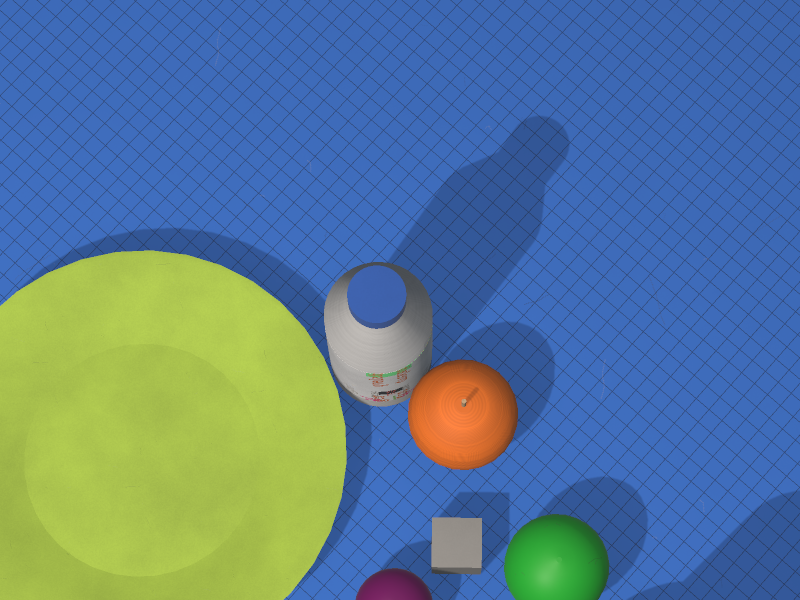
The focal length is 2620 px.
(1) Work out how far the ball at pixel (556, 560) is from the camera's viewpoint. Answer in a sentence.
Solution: The depth of the ball at pixel (556, 560) is 1.38 m.
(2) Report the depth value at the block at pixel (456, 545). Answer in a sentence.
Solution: From the viewpoint of this photo, the block at pixel (456, 545) is 1.42 m away.
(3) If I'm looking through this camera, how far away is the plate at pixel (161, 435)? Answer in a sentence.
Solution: The distance between the lens and the plate at pixel (161, 435) is 1.46 m.
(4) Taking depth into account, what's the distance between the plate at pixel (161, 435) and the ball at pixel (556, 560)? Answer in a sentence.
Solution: Measured in 3D, the distance from the plate at pixel (161, 435) to the ball at pixel (556, 560) is 0.24 m.
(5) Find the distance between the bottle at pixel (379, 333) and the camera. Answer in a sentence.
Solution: The scene depth at the bottle at pixel (379, 333) is 1.34 m.
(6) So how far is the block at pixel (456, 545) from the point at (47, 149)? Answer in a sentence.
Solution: The distance of the block at pixel (456, 545) from the point at (47, 149) is about 0.33 m.
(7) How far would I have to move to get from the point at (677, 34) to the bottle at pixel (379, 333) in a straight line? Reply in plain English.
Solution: Straight-line distance, the point at (677, 34) to the bottle at pixel (379, 333): 0.30 m.
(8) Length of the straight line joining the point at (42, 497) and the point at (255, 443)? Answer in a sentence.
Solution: From the point at (42, 497) to the point at (255, 443) it is 0.12 m.
